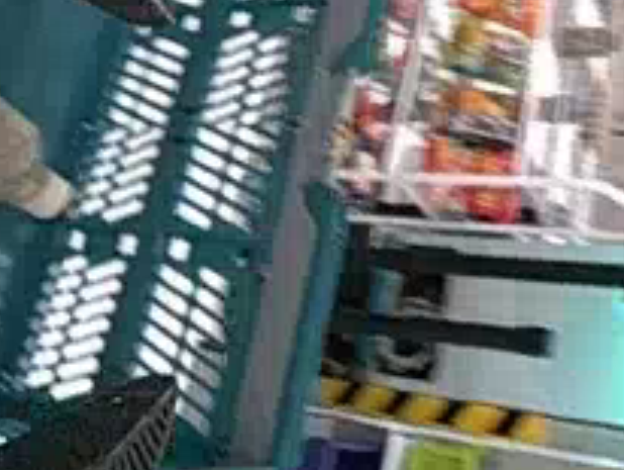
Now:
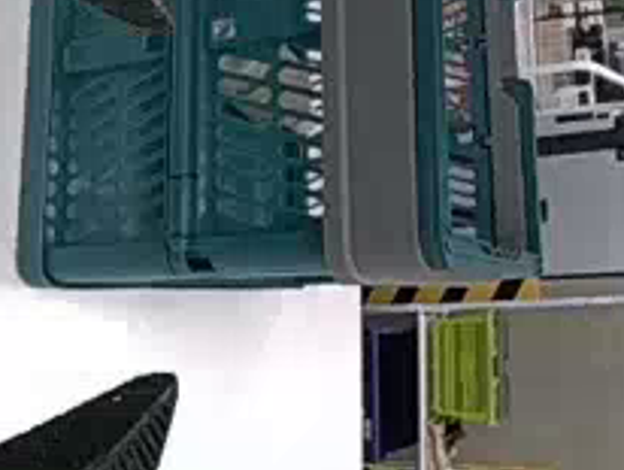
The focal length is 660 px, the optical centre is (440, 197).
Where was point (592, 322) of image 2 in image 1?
out of view
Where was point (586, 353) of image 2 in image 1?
out of view
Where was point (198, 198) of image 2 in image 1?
out of view
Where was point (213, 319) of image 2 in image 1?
out of view
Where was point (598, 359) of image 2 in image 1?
out of view
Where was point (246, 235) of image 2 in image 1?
out of view
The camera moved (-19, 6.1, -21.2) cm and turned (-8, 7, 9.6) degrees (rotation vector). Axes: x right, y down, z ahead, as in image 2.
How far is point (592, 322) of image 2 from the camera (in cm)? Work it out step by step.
Same point in image 1: out of view, so can't triangulate
Estimated depth ≈ 222.8 cm
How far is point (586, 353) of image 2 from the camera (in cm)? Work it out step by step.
Same point in image 1: out of view, so can't triangulate
Estimated depth ≈ 221.4 cm
